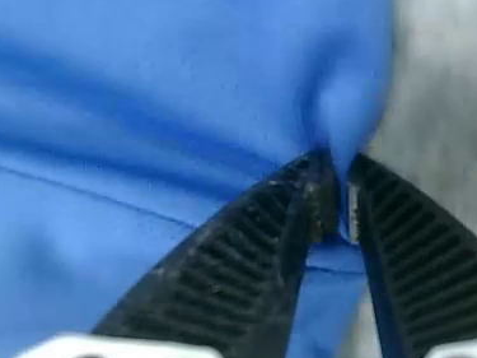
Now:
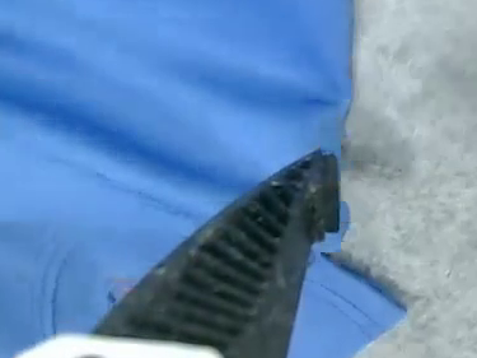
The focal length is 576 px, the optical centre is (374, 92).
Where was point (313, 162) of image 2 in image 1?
on the gripper
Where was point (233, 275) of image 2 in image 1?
on the gripper
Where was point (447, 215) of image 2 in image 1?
out of view
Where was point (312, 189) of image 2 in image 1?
on the gripper
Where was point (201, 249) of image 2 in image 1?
on the gripper
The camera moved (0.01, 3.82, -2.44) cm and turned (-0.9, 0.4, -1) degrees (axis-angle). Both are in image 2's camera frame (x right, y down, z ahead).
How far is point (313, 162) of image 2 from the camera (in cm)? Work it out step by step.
In image 1: it moves with the camera, so can't triangulate
Depth by eye ~ 12.7 cm
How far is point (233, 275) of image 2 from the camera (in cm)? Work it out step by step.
In image 1: it moves with the camera, so can't triangulate
Depth by eye ~ 9.3 cm
